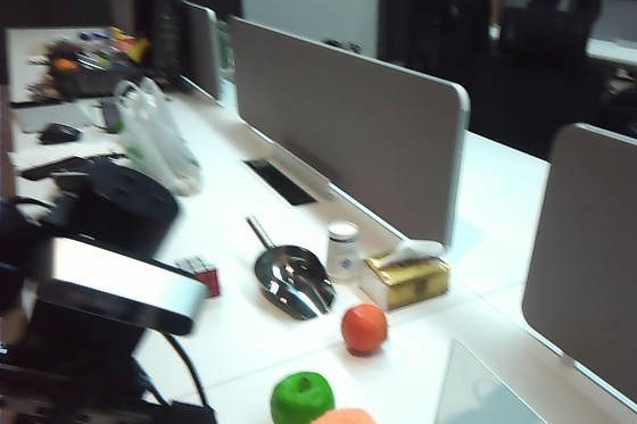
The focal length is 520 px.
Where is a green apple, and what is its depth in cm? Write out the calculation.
Pixel: (302, 397)
Opposite edges: (274, 422), (325, 378)
Span in the image = sqrt((325 - 274)^2 + (422 - 378)^2) = 67 px
Actual span ≈ 7.9 cm
Distance = focal length * actual span / span in the image = 520 * 7.9 / 67 = 61.3 cm
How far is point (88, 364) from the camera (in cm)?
28.9
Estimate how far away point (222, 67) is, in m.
2.428
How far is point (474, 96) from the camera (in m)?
2.323
